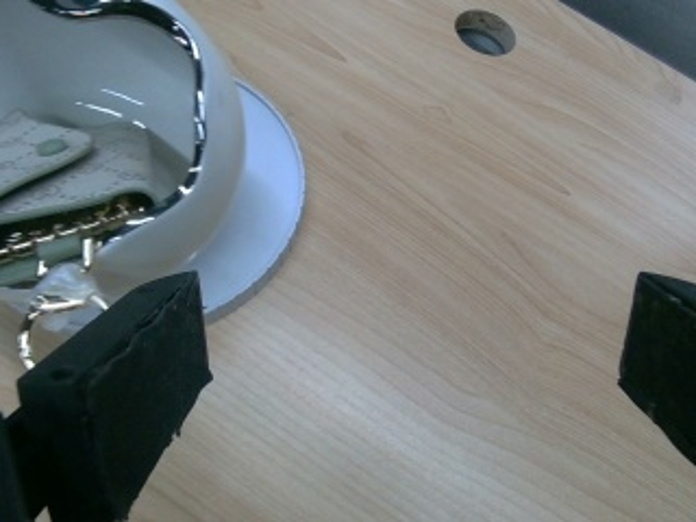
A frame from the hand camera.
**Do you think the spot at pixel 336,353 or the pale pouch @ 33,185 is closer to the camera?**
the pale pouch @ 33,185

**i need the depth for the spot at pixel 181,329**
8.4 centimetres

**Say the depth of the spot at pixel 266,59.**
31.3 centimetres

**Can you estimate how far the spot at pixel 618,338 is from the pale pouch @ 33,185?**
29.0 centimetres

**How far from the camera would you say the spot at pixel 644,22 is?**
128.1 centimetres

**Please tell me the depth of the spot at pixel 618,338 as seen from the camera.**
26.4 centimetres

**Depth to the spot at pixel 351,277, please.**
25.7 centimetres

